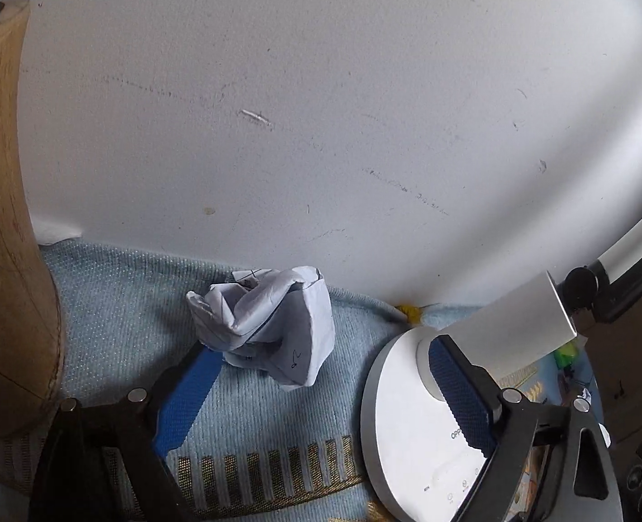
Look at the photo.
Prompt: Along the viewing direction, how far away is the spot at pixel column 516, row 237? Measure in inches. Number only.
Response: 7.9

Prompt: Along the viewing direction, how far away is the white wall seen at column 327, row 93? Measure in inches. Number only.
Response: 3.5

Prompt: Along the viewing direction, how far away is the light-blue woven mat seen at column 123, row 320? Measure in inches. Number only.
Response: 4.7

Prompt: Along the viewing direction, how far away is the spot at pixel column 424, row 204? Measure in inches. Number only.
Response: 5.8

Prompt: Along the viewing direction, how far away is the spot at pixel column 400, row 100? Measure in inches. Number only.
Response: 3.7

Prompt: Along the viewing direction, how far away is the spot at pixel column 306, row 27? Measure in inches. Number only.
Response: 2.6

